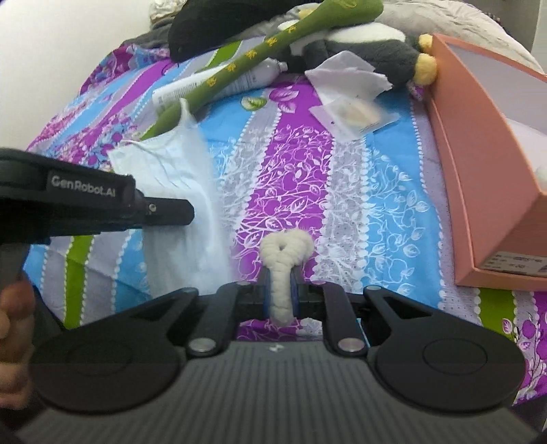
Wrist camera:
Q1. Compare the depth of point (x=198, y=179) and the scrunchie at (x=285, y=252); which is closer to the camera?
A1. Going with the scrunchie at (x=285, y=252).

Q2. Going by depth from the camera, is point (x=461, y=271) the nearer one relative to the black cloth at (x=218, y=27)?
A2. yes

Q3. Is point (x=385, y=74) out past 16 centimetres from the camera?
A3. yes

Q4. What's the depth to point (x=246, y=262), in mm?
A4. The camera is 214 millimetres from point (x=246, y=262).

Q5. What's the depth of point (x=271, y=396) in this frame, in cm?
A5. About 4.0 centimetres.

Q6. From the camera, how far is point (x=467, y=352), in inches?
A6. Its depth is about 1.7 inches.

